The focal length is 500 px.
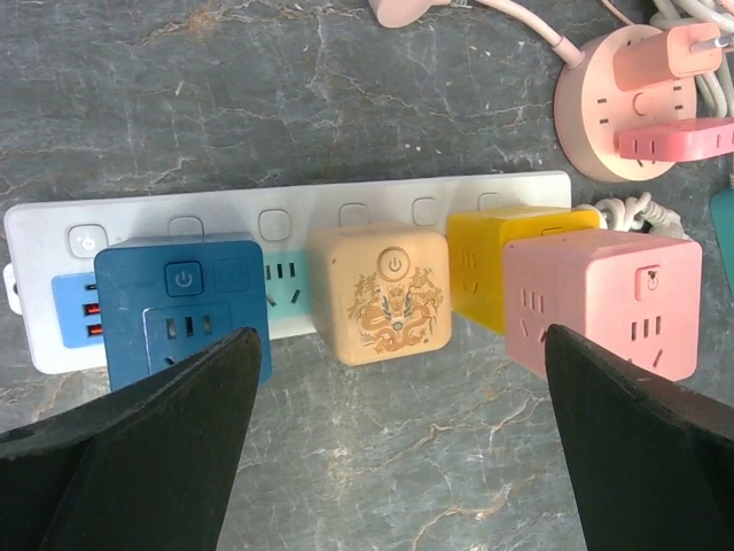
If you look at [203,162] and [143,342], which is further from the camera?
[203,162]

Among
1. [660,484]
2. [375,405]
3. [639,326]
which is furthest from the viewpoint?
[375,405]

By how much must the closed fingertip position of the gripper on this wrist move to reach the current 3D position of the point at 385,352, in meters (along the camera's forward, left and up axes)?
(0.071, 0.002, -0.015)

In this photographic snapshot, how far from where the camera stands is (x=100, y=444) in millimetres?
76

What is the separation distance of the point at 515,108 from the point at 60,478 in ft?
1.047

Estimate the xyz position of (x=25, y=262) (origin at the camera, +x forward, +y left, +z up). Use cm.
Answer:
(22.9, 14.9, 0.6)

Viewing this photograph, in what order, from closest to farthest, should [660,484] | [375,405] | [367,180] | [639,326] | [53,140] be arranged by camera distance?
[660,484], [639,326], [53,140], [367,180], [375,405]

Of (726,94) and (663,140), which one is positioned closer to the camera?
(663,140)

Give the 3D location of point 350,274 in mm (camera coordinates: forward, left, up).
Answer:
(210, 6, 0)

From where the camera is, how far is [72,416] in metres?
0.088

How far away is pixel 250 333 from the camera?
144mm

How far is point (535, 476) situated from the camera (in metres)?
0.363

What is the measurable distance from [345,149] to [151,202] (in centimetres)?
11.0

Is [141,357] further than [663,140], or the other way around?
[663,140]

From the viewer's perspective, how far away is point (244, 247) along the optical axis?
0.198 meters

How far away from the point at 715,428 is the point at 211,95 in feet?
0.878

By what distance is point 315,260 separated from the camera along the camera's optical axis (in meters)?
0.232

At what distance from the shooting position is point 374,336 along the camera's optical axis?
0.217 m

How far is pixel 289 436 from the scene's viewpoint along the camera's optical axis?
1.001 feet

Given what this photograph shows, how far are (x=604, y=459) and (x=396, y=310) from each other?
0.408 feet

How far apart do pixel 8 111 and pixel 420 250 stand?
20.5 cm

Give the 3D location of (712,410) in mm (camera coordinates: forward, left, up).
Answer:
(81, -60, -23)

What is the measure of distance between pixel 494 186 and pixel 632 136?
9.2 centimetres

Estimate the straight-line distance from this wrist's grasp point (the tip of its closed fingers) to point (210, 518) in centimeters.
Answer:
6.7

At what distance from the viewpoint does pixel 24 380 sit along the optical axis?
0.861 feet

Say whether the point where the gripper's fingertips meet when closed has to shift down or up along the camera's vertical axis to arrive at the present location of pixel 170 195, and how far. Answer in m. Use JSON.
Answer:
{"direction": "up", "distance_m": 0.057}

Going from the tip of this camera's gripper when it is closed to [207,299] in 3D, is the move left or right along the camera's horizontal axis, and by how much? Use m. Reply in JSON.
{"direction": "left", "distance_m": 0.071}
